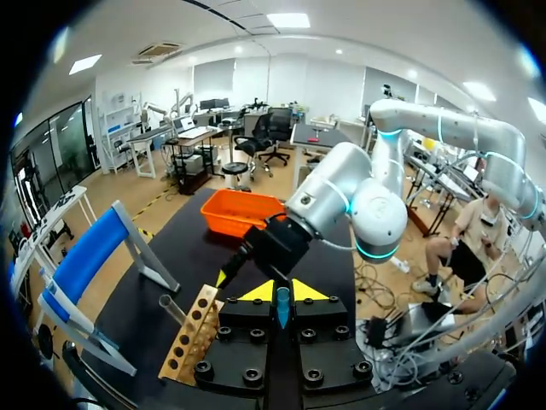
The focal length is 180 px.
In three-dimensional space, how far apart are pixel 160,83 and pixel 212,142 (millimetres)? 2707 mm.
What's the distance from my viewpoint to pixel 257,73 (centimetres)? 395.3 cm.
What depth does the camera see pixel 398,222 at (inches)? 9.6 in.
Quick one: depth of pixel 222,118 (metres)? 4.504 m.
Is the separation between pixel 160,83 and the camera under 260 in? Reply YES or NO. YES.
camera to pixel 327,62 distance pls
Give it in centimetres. 341.7 cm.
